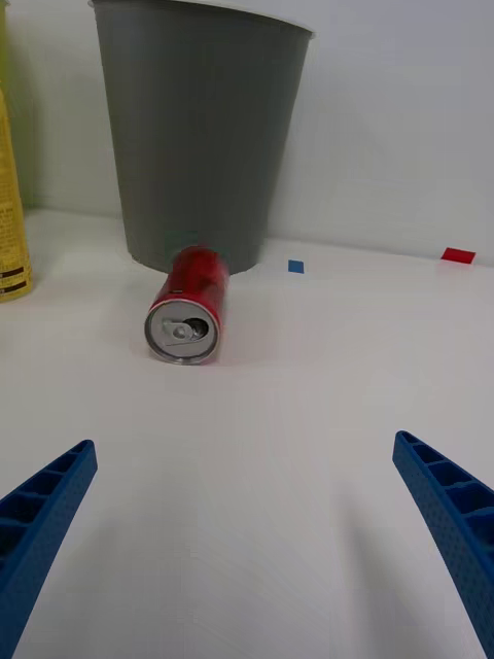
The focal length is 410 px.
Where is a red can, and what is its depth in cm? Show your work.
Location: (187, 303)
Endpoints: (155, 300), (223, 309)
Apparent span = sqrt((223 - 155)**2 + (309 - 300)**2) = 69 px
Real span ~ 4.9 cm
Depth = focal length * real span / apparent span = 410 * 4.9 / 69 = 29.1 cm
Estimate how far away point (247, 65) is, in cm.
32.6
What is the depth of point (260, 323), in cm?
35.9
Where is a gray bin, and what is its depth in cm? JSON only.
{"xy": [201, 134], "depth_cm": 35.1}
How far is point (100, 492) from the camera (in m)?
0.20
